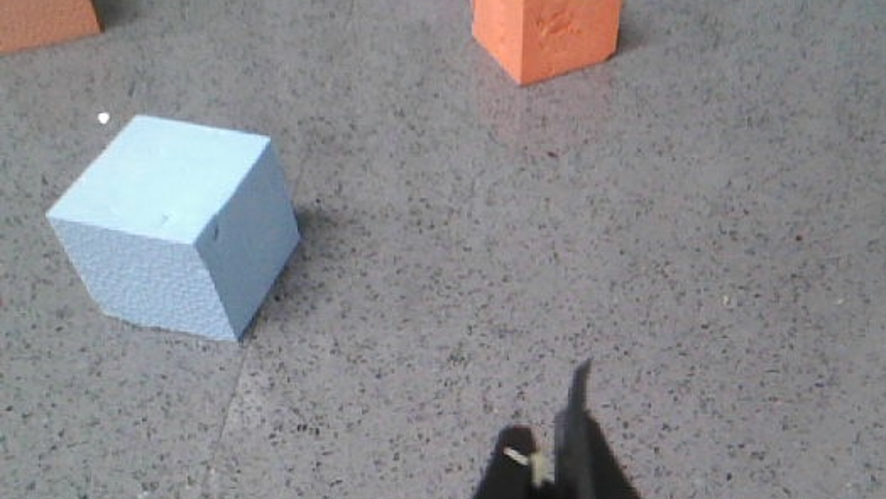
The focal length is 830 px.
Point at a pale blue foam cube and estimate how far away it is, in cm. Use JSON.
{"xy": [175, 227], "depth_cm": 30.1}
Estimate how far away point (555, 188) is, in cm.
40.4
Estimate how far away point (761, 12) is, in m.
0.518
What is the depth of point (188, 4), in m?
0.506
